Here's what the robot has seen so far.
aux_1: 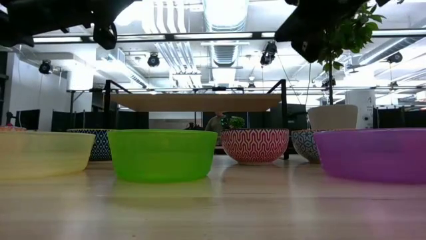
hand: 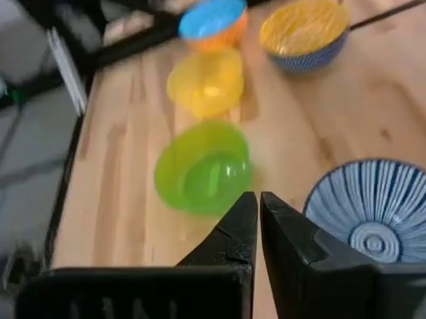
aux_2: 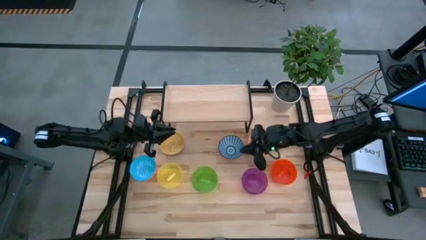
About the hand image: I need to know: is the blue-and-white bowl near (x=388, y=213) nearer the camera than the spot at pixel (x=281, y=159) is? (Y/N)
Y
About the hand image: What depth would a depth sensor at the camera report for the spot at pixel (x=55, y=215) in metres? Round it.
0.44 m
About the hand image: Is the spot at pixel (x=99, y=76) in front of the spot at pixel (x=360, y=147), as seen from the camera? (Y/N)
N
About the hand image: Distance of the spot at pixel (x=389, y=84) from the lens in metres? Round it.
0.34 m
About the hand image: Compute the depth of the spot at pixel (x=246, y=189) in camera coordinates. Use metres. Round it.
0.34 m
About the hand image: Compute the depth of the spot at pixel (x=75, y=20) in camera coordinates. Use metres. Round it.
0.59 m
